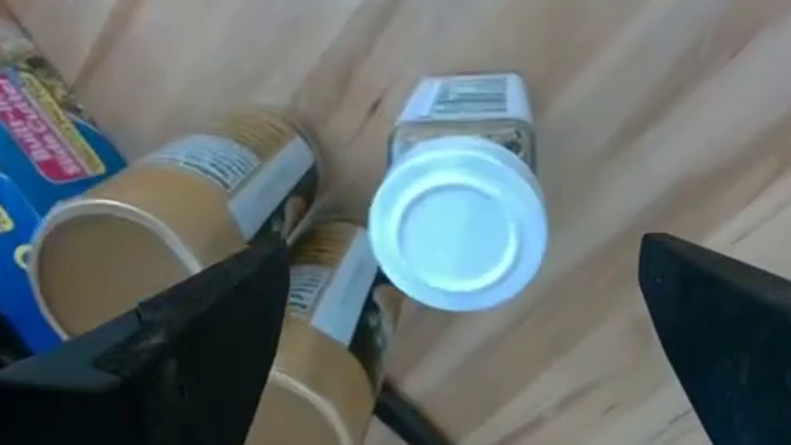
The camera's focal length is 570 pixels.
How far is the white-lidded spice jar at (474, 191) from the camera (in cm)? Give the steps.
Actual size ≈ 4.0 cm
Opposite edges: (374, 197), (539, 188)
Apparent size = √((539 - 374)² + (197 - 188)²) = 165 px
Depth = focal length × actual size / apparent size = 570 × 4.0 / 165 = 13.8 cm
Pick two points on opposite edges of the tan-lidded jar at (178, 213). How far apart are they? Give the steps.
Actual size ≈ 11.1 cm
Opposite edges: (32, 282), (313, 150)
Apparent size = √((313 - 32)² + (282 - 150)²) = 310 px
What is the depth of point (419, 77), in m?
0.238
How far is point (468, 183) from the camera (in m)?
0.134
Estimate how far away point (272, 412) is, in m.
0.165
